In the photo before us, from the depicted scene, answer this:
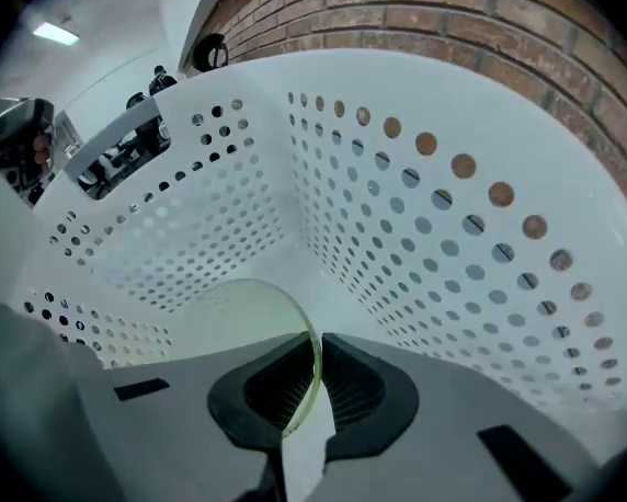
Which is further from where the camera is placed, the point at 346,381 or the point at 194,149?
the point at 194,149

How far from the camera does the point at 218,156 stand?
113 millimetres

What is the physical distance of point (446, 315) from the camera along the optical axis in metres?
0.077

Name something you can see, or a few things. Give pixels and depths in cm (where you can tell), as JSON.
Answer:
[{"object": "pale green cup", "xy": [240, 321]}, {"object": "white perforated basket", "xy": [428, 243], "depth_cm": 6.9}]

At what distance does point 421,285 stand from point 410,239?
0.031 metres

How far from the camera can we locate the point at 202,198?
127mm

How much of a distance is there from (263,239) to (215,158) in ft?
0.371

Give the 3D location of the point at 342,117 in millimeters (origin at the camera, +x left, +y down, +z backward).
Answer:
(-14, -67, -69)

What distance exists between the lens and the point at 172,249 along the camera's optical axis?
0.442 ft

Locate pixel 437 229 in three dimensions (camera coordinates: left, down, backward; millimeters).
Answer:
(-54, -9, -61)

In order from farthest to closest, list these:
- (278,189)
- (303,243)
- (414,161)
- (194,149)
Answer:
(303,243), (278,189), (194,149), (414,161)

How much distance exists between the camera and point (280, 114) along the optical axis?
0.346 ft

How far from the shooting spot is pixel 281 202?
18.4 cm

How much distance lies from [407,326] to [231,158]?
204 millimetres

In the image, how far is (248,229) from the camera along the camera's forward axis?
0.599 feet

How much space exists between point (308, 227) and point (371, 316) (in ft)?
0.404

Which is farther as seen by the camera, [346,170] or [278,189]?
[278,189]

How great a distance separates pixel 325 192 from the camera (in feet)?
0.398
